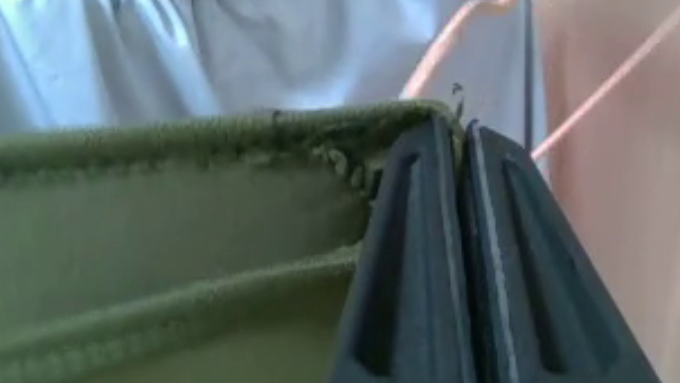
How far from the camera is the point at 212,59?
0.38 meters

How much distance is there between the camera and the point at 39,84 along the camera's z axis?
0.34 m

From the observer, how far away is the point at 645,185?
60.4cm

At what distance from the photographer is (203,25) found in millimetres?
372

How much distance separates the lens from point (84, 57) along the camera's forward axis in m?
0.33

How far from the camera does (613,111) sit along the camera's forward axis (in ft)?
1.95

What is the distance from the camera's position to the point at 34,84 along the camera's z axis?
338mm

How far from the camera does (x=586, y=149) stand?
24.44 inches

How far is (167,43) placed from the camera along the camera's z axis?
35.9 cm
